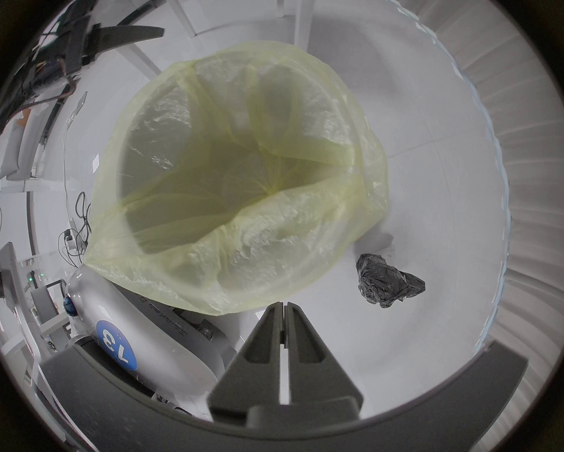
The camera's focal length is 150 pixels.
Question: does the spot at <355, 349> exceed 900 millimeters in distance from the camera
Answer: Nope.

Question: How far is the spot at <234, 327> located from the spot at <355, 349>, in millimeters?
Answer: Roughly 407 millimeters.

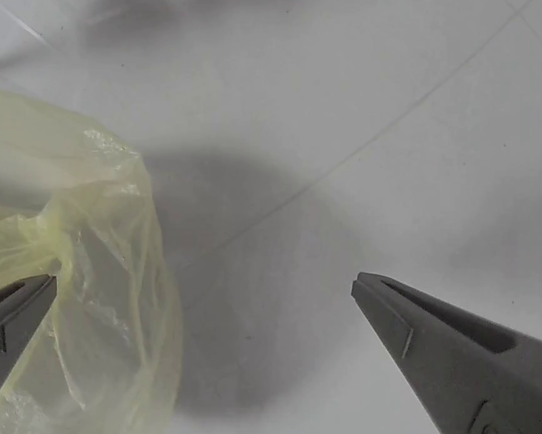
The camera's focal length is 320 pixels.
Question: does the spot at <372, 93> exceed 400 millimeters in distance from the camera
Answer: Nope.

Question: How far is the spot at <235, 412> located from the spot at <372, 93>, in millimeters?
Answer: Roughly 347 millimeters.

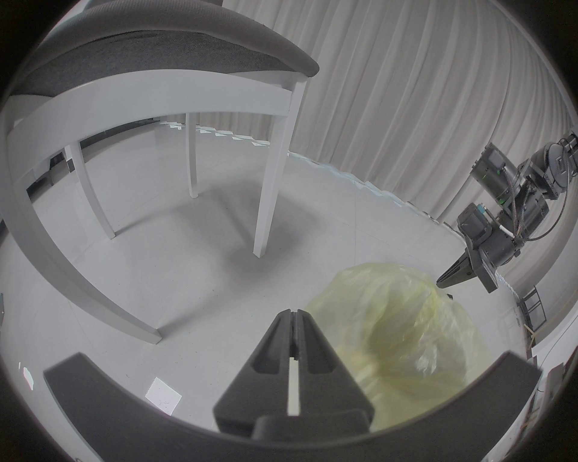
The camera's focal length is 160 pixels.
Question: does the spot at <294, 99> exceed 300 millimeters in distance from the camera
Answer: Nope.

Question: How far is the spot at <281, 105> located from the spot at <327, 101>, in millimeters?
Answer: Roughly 1089 millimeters.

